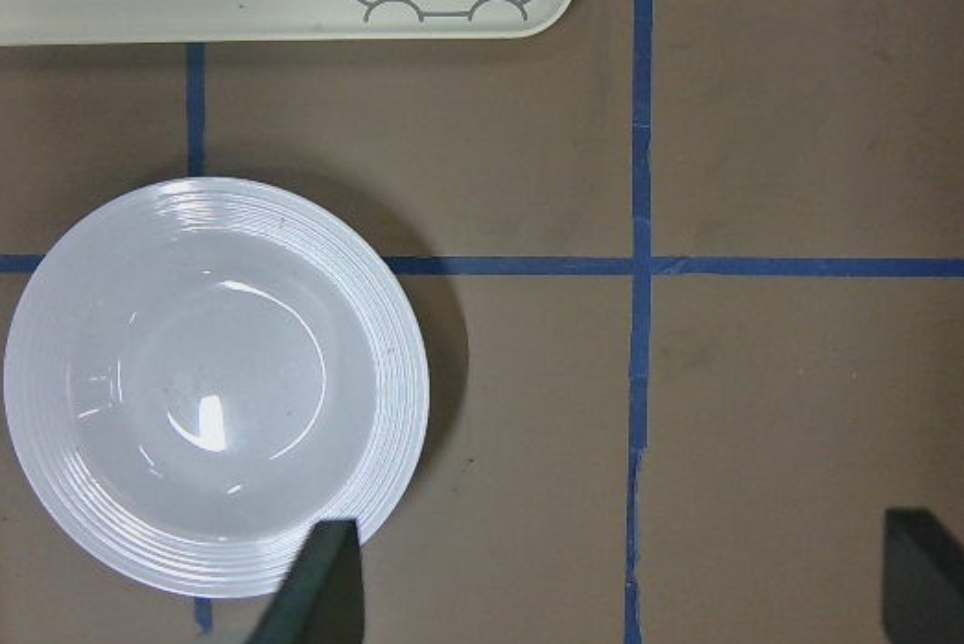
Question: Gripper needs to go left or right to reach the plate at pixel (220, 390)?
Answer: left

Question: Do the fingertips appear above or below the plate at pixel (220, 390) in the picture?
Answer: below

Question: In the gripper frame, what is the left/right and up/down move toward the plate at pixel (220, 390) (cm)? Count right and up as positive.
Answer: (-19.7, -6.9)

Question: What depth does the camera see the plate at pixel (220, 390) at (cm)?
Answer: 47.3

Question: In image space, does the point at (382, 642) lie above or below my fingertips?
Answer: below

